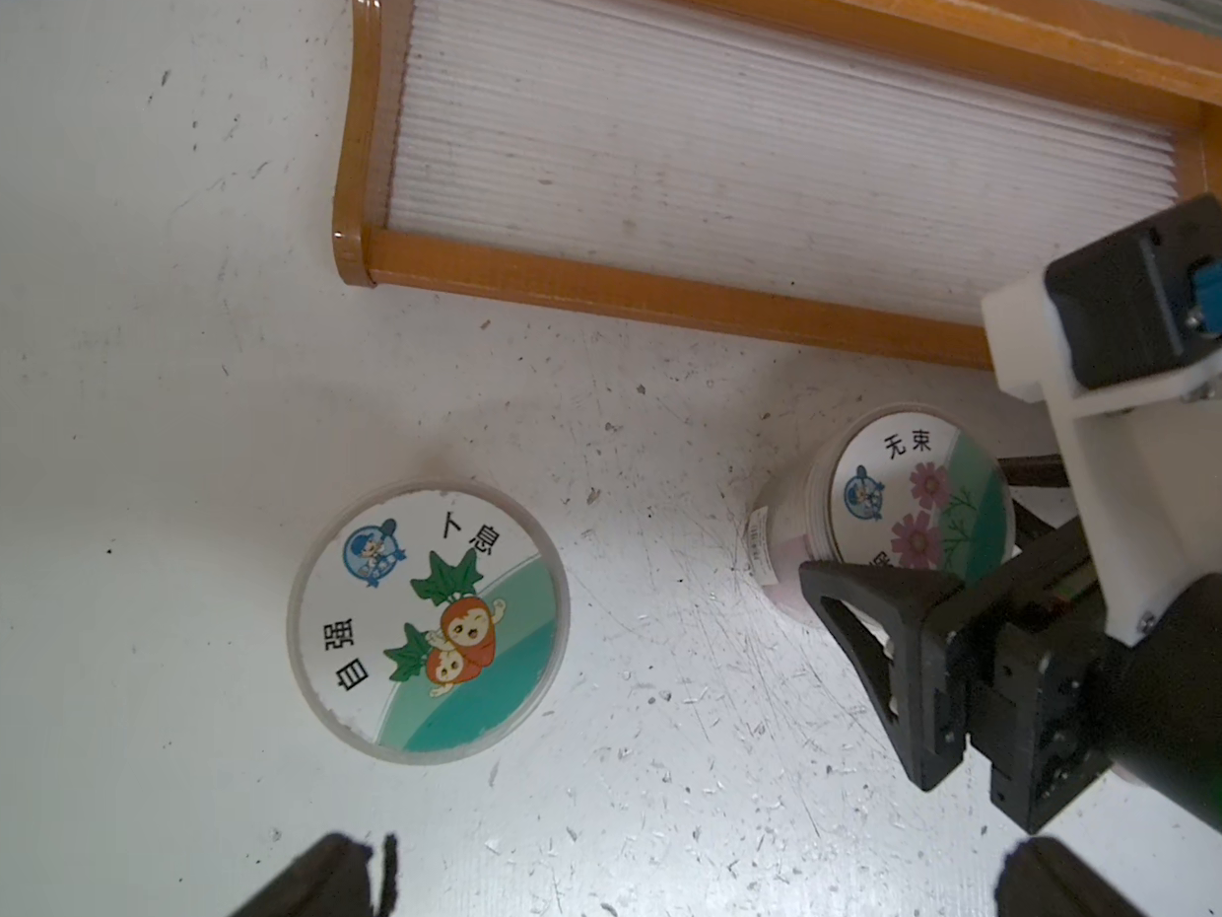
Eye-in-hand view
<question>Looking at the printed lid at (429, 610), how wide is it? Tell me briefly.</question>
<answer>Around 3.2 inches, I'd say.</answer>
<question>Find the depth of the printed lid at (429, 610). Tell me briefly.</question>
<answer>8.1 inches, roughly.</answer>
